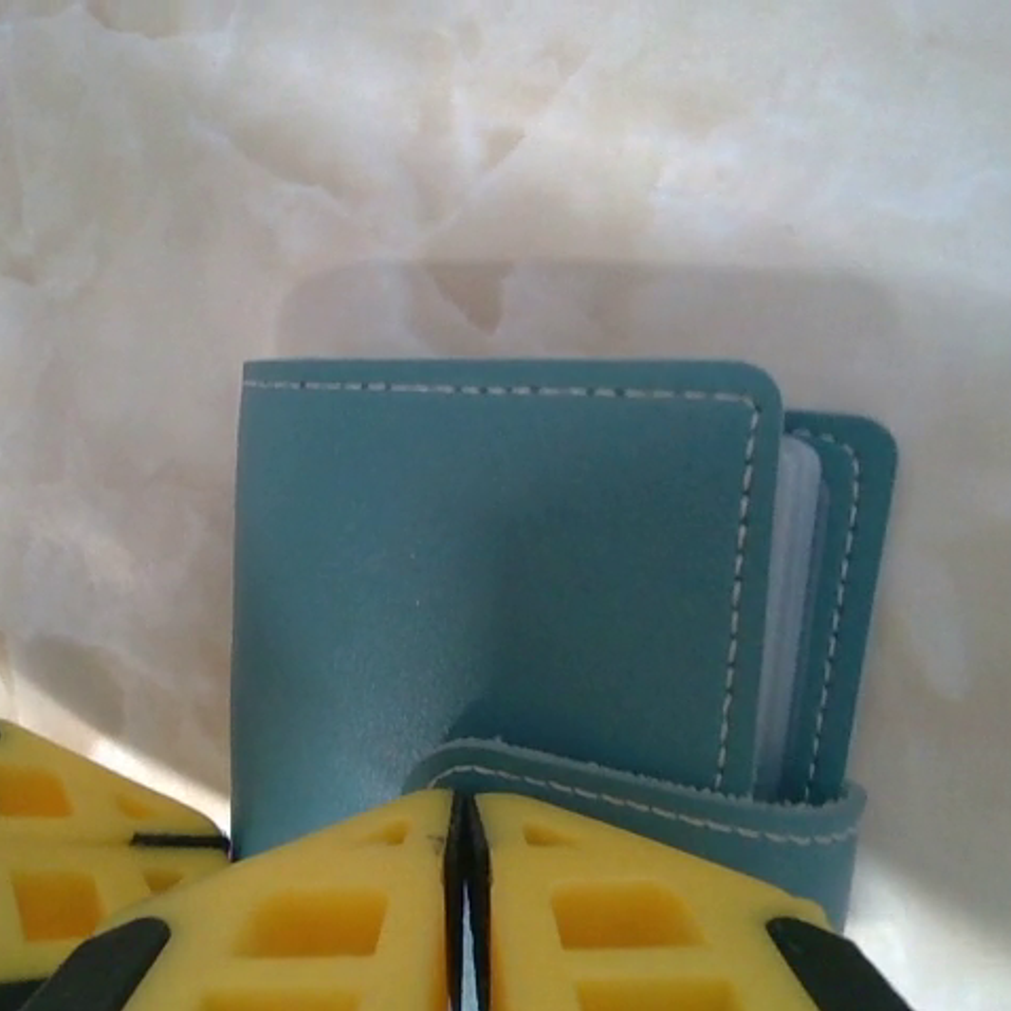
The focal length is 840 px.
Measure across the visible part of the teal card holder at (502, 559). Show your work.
Actual size: about 7.9 cm
Edge pixels: (237, 589), (863, 647)
Size in the image = sqrt((863 - 237)^2 + (647 - 589)^2) = 629 px
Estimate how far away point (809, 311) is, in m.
0.094
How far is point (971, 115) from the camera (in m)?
0.085
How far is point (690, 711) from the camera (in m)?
0.086
